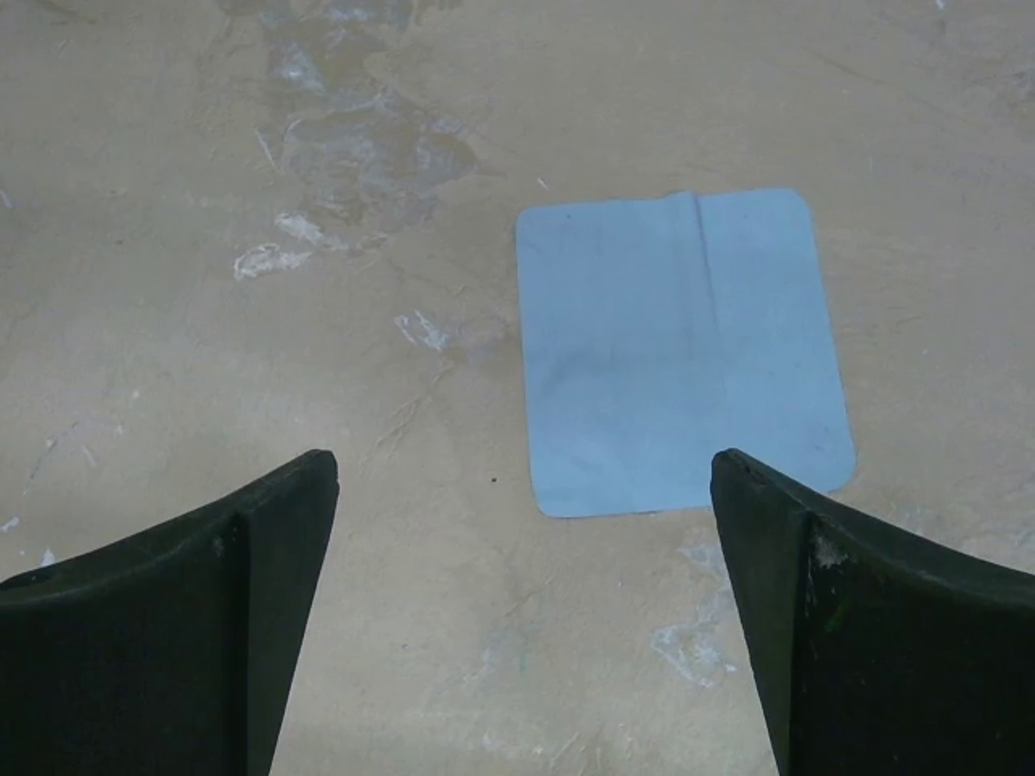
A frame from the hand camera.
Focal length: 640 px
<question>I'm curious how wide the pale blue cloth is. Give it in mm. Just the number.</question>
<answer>135</answer>
